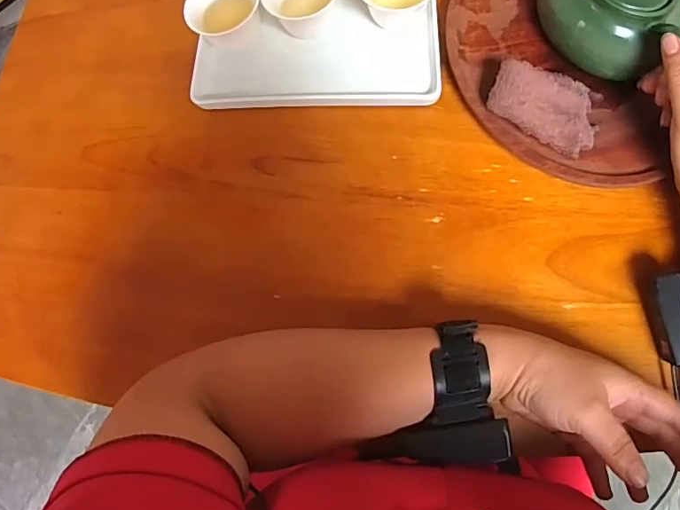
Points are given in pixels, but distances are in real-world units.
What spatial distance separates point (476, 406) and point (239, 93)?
301 mm

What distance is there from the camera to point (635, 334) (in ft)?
1.198

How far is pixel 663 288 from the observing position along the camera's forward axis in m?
0.331

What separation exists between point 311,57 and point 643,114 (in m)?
0.277

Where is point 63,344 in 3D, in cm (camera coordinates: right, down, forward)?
(-23.3, 8.0, 41.8)

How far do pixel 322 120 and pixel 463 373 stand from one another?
228mm

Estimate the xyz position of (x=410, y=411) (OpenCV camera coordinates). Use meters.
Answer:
(0.044, 0.098, 0.329)

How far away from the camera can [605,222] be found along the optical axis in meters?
0.382

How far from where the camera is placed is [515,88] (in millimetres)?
359

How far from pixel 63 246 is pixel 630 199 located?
474 mm

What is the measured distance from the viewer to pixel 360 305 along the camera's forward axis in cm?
39.6

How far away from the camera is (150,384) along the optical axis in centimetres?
31.8

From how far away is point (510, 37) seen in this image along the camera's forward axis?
401 millimetres

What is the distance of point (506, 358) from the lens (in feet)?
1.046

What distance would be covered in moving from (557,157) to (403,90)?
0.131m

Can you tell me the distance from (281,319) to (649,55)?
339 millimetres

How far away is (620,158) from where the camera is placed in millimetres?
373

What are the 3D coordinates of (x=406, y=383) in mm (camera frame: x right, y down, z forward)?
(40, 78, 322)
